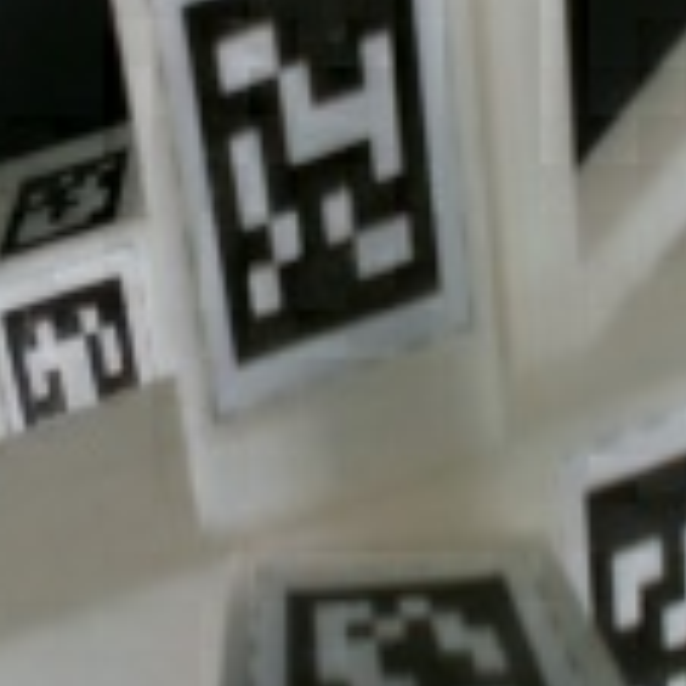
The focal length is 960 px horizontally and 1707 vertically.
Prompt: Say the depth of point (324, 610).
Response: 0.077 m

Prompt: Looking at this photo, what's the depth of point (506, 258)?
Response: 0.099 m

Prompt: Tell me the distance from the viewpoint to point (191, 488).
Response: 0.103 m

Prompt: Tell me the distance from the viewpoint to point (258, 288).
Response: 0.091 m

Prompt: In this image, is point (458, 160) over 0.037 m away from the camera?
Response: yes

Prompt: Based on this photo, what's the distance between point (324, 610) and point (458, 160)?
Response: 0.028 m

Prompt: Tell me how far into the scene point (239, 531) sits, measured from the camera.
Response: 0.096 m

